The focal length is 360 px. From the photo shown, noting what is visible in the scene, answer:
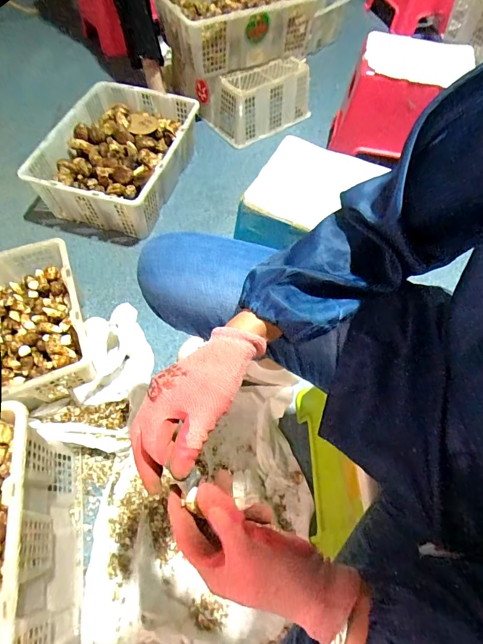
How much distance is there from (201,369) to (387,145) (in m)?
1.03

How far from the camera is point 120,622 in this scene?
0.62 metres

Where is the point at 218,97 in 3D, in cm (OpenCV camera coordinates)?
(-7.5, -73.7, 118.7)

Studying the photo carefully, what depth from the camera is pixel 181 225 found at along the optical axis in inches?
41.90

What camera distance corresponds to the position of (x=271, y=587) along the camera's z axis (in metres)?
0.27

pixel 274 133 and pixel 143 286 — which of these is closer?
pixel 143 286

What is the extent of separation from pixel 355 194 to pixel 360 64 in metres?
0.88

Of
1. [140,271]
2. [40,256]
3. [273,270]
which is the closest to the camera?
[273,270]

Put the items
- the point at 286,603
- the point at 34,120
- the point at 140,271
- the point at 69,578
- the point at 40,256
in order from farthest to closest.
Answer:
the point at 34,120 > the point at 40,256 > the point at 69,578 > the point at 140,271 > the point at 286,603

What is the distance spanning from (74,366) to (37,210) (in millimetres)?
616

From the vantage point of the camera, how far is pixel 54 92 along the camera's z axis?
1.33 m

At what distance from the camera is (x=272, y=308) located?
1.108 feet

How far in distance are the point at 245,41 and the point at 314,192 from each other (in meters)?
0.68

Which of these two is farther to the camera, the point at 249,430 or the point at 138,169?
the point at 138,169

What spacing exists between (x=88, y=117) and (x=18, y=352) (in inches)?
30.43

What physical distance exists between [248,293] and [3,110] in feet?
5.11

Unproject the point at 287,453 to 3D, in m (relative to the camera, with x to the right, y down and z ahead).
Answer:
(0.096, 0.278, 0.762)

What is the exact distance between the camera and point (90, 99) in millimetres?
1077

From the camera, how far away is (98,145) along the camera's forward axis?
1.06 m

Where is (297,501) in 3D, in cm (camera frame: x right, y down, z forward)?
(11.2, 35.5, 71.5)

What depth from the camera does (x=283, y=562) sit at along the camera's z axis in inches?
10.78

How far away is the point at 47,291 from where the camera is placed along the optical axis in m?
0.85

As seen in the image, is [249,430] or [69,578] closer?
[69,578]
